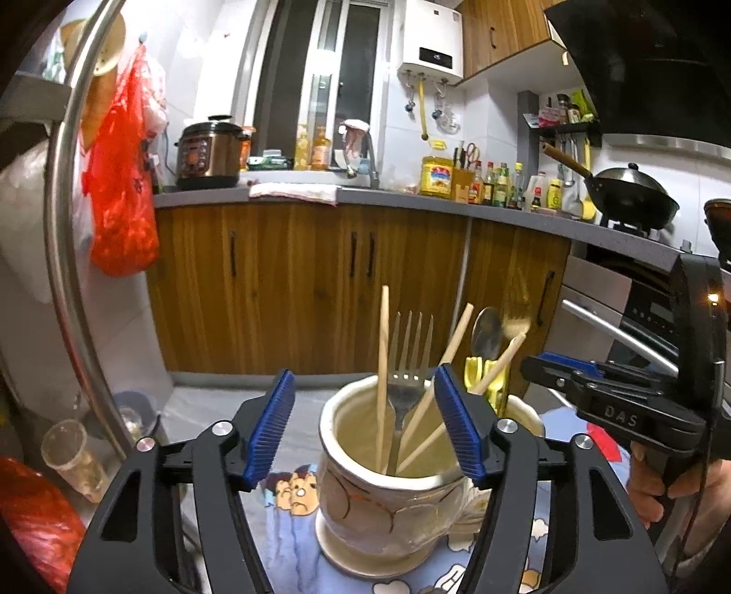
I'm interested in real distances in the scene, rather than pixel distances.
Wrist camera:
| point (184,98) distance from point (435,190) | 1.28 metres. |
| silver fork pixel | (405,395) |
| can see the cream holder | Yes. |
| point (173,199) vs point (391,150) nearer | Point (173,199). |
